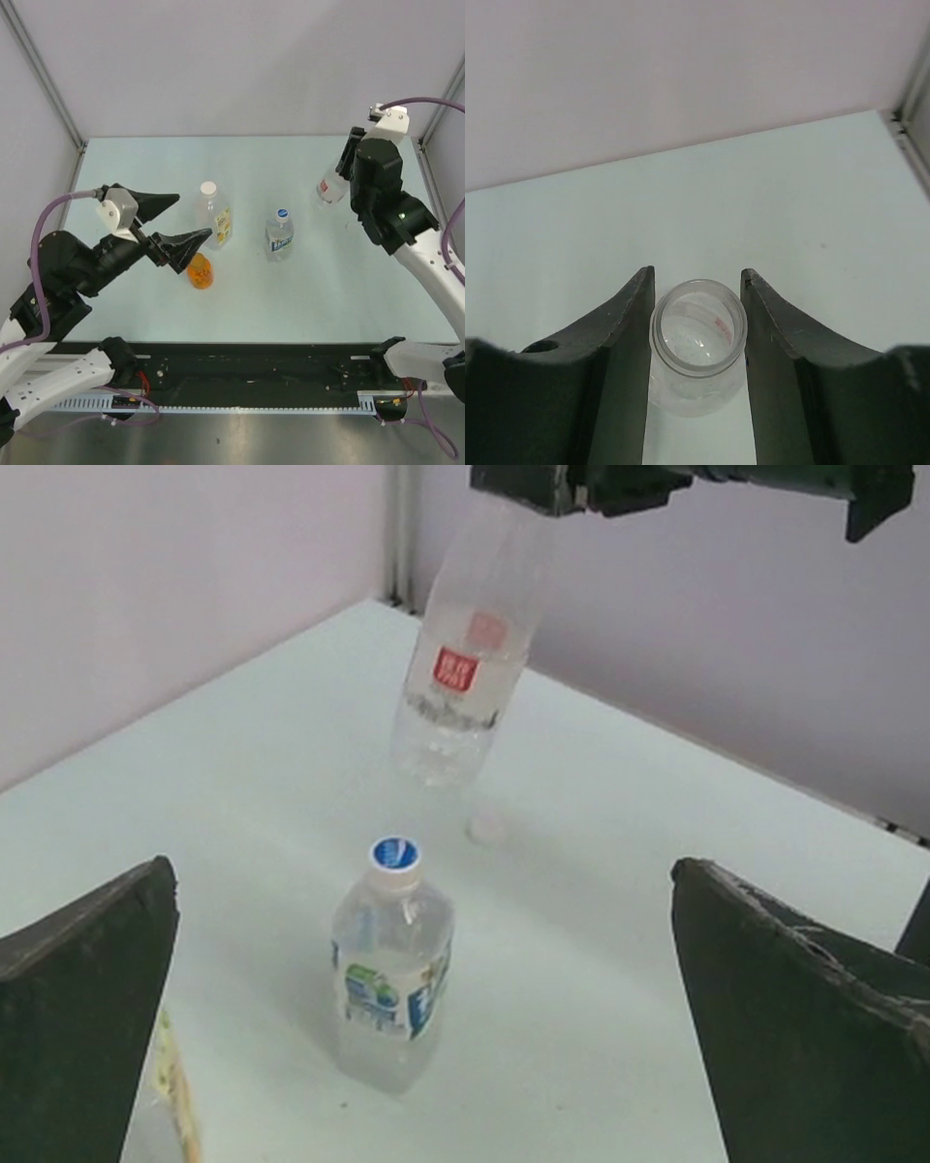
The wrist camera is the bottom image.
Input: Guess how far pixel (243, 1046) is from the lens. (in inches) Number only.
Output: 23.4
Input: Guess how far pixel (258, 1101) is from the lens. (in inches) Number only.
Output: 22.3
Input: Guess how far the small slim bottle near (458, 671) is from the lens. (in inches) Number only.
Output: 19.1
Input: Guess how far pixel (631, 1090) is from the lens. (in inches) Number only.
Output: 23.4
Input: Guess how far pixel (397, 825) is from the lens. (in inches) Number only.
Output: 30.0
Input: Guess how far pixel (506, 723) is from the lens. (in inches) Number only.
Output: 35.0
